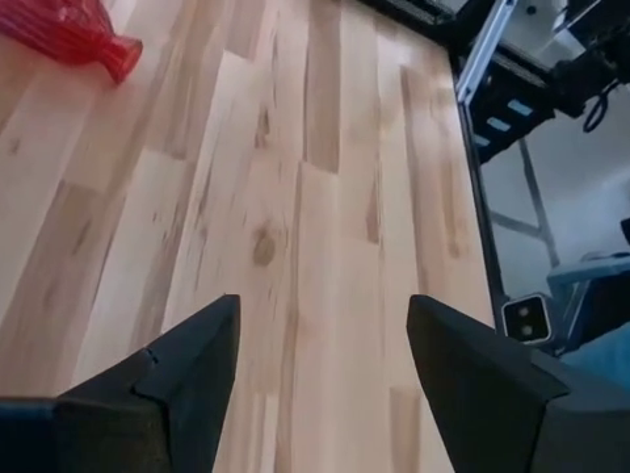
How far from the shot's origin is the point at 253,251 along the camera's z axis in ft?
1.089

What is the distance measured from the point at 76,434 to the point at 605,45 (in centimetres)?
84.8

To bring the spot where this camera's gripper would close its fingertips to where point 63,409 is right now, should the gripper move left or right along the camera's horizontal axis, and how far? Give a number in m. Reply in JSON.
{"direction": "left", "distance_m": 0.026}

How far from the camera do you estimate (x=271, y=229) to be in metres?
0.349

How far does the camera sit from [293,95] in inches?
17.10

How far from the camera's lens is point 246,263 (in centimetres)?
32.5

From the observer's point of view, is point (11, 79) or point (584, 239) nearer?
point (11, 79)

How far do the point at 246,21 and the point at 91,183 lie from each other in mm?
261

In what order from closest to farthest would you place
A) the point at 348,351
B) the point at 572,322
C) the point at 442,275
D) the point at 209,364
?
the point at 209,364 → the point at 348,351 → the point at 442,275 → the point at 572,322

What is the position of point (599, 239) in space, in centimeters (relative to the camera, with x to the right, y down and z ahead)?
(166.5, 2.0, 257.3)

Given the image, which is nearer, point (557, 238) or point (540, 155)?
point (557, 238)

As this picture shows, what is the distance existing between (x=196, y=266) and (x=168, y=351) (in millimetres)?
240

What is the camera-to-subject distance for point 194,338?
7.7cm

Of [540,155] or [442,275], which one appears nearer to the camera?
[442,275]

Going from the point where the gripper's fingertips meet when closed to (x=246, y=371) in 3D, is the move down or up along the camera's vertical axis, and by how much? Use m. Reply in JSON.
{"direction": "down", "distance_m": 0.072}

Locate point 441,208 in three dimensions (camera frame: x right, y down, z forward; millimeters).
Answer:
(137, -31, 472)

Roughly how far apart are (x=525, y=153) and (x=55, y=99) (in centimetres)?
274.3

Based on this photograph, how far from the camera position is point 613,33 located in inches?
26.11

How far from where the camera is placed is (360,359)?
338mm

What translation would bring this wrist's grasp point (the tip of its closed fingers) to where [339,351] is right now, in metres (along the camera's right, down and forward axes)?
(0.015, 0.069, 0.222)

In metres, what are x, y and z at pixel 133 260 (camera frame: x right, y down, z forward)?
(-0.124, 0.017, 0.282)

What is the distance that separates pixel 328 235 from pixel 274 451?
0.584ft

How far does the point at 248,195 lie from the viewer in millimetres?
353

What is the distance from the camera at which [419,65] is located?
23.06 inches

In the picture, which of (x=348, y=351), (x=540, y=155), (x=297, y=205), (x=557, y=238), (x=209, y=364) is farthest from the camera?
(x=540, y=155)

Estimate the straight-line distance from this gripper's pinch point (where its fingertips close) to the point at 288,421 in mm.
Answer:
208

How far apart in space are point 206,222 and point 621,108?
14.731 feet
